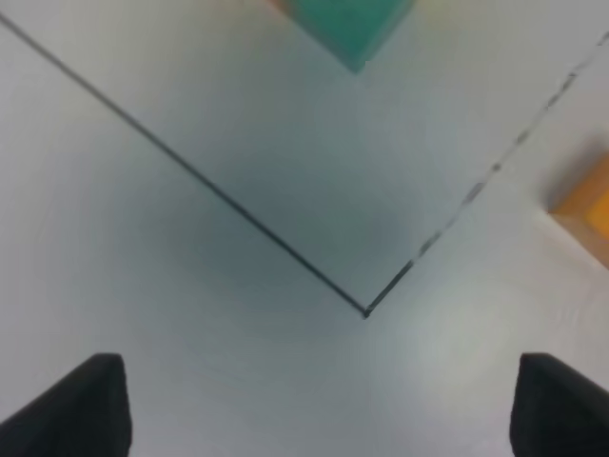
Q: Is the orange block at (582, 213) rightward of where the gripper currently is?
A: Yes.
